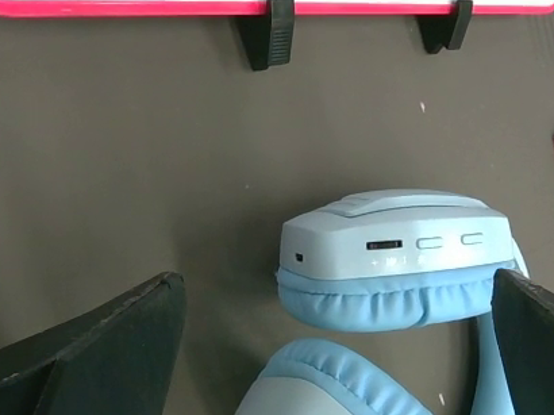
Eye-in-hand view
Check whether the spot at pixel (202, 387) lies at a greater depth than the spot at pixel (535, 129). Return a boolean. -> False
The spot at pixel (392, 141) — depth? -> Approximately 31.8 centimetres.
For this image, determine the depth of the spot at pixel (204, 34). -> Estimated at 25.8 centimetres.
